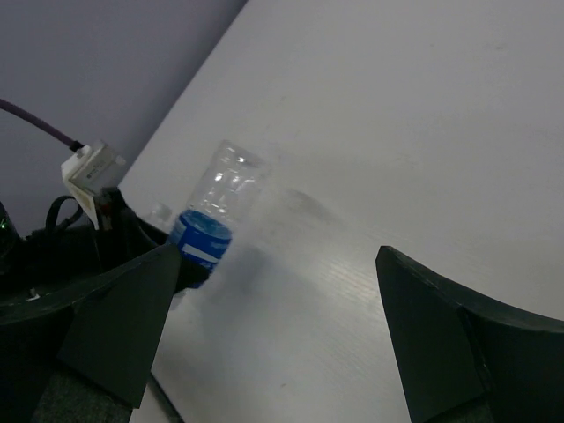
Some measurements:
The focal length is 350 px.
The nearer to the camera, of the surface at (68, 335) and the surface at (495, 217), is the surface at (68, 335).
The range offset of the surface at (428, 277) beyond the surface at (76, 314) is 0.024 meters.
The depth of the surface at (352, 293) is 0.354 meters.
